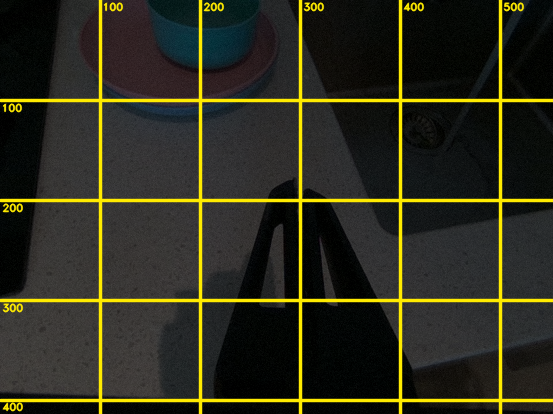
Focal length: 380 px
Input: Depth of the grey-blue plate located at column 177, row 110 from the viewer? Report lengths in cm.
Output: ~32.0 cm.
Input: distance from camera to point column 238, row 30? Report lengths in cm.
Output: ~33.3 cm.
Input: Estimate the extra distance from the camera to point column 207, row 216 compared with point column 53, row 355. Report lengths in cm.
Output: ~6.1 cm.
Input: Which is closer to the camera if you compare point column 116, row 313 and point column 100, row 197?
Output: Point column 116, row 313.
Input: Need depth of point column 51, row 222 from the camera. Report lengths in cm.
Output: ~27.0 cm.
